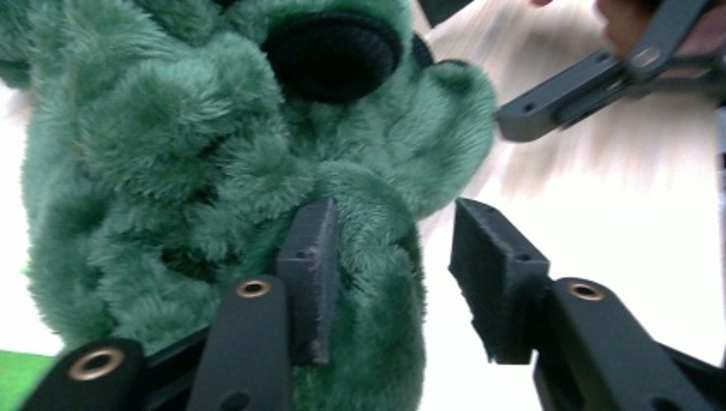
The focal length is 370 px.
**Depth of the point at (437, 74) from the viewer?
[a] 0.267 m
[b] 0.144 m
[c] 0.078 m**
b

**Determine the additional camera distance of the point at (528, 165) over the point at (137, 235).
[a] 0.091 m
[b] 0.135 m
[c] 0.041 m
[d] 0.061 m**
a

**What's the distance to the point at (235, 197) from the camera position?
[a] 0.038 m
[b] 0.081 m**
b

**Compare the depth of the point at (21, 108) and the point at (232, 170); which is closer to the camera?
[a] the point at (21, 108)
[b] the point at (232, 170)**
b

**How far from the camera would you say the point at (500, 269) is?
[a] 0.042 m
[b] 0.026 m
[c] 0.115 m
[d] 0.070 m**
d

